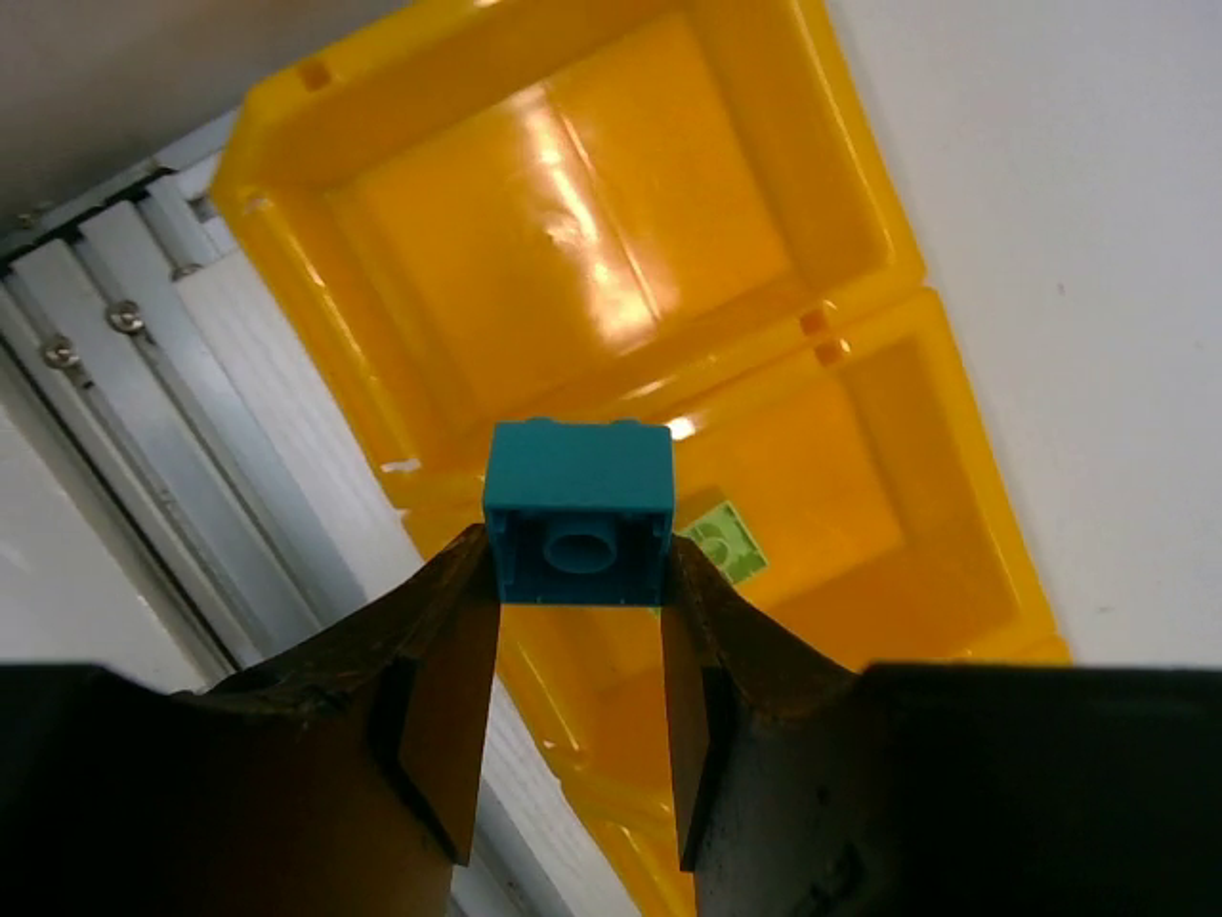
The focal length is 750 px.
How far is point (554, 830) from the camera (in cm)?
33.1
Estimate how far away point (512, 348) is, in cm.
27.5
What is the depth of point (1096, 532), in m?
0.313
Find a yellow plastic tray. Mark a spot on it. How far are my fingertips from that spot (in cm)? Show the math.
Where the fingertips would meet: at (580, 549), depth ≈ 14.9 cm
Yellow plastic tray: at (510, 209), depth ≈ 26.4 cm
Forward = object depth − fingertip depth = 26.4 − 14.9 = 11.5 cm
Right of the fingertips ≈ -2.9 cm
Down from the fingertips ≈ -10.7 cm
Total distance = √(forward² + right² + down²) = √(11.5² + (-2.9)² + (-10.7)²) = 16.0 cm
